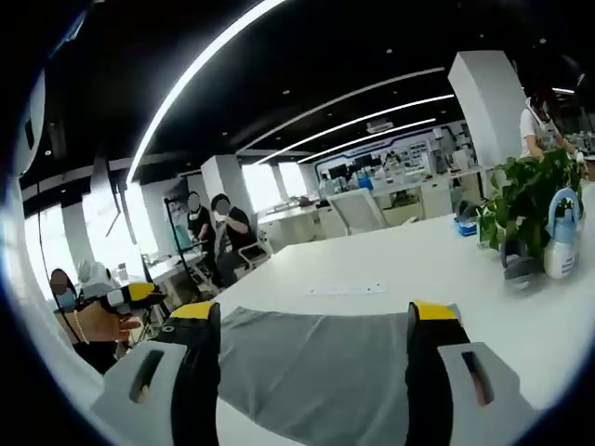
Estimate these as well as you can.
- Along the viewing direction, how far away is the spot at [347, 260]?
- 82 cm or so.
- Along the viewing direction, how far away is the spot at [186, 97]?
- 206 cm or so.
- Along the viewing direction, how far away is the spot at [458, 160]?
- 238 cm or so.
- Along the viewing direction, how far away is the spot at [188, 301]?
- 237 cm or so.
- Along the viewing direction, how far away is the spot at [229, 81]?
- 214 cm or so.
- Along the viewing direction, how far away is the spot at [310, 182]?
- 610 cm or so.
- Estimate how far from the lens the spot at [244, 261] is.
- Looks like 224 cm.
